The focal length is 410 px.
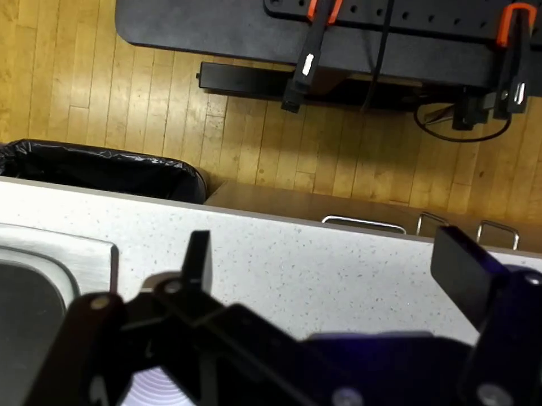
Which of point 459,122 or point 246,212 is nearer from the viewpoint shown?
point 246,212

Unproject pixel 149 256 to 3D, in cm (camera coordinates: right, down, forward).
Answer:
(-11.7, 5.2, 38.8)

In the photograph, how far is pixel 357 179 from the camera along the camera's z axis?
126.9 cm

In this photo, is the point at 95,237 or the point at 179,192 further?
the point at 179,192

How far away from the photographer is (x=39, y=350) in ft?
1.738

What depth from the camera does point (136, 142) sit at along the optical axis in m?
1.232

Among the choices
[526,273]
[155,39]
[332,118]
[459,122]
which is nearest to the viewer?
[526,273]

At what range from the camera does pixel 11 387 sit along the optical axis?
1.764ft

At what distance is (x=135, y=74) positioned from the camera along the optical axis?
120.6 cm

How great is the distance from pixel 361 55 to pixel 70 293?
37.4 cm

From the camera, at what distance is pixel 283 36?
41.8cm

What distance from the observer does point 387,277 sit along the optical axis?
1.309ft

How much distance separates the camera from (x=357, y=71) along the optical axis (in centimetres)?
42.7

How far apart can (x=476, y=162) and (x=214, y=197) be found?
870 mm

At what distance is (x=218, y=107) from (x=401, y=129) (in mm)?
552

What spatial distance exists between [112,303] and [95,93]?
1.258m

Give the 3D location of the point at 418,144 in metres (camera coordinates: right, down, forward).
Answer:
(0.441, -0.177, 1.265)

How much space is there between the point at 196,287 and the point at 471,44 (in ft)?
1.402

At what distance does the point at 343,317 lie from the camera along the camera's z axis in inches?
15.83

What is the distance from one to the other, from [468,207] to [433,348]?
4.344ft

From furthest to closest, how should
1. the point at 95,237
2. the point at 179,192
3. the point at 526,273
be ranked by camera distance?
the point at 179,192, the point at 95,237, the point at 526,273

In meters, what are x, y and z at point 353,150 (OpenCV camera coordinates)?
(0.248, -0.158, 1.260)

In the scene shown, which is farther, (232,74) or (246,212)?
(232,74)
